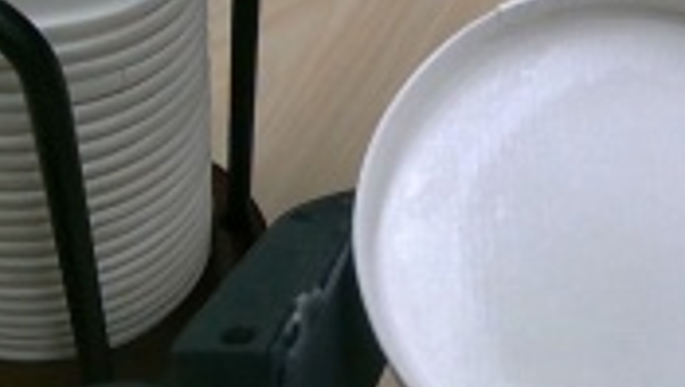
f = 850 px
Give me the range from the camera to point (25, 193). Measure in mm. 188 millimetres.
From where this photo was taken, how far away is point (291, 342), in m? Looks like 0.075 metres.
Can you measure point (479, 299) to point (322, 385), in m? Close to 0.017 metres.
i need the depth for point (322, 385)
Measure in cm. It's roughly 8.1 centimetres from the lens.
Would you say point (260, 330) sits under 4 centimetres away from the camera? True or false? false
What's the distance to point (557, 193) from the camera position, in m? It's about 0.080 metres away.
